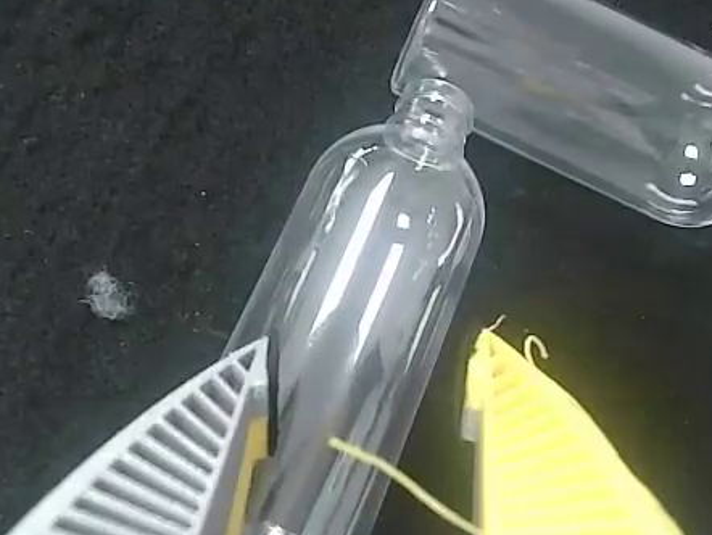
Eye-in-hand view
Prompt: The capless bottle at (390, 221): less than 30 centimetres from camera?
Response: yes

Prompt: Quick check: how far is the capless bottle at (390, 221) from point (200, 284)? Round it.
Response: 5 centimetres

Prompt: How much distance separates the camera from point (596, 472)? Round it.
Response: 10 centimetres

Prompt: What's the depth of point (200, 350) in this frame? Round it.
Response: 17 centimetres

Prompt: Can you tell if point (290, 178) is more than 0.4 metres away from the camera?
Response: no

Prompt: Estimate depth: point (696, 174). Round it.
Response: 17 centimetres

